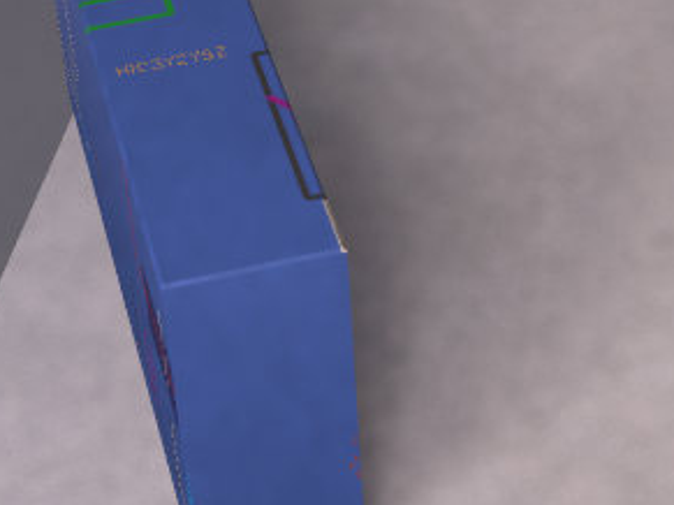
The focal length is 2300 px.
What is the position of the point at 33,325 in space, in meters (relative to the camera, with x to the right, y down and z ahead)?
(-0.077, 0.019, 0.587)

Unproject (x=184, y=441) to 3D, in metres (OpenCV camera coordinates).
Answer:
(-0.032, 0.040, 0.487)

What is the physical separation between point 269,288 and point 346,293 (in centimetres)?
1.7

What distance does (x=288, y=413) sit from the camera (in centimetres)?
48.9

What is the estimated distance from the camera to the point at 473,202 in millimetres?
614

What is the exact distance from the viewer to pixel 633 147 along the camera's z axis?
2.060 feet

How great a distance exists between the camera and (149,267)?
0.475 m

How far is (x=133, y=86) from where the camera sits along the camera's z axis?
505 mm

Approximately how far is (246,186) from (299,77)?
0.603 feet

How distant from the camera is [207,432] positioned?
0.487m

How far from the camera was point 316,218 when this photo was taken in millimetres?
470

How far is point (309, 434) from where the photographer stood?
0.495m

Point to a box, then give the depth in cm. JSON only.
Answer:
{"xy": [202, 198], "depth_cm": 47.6}
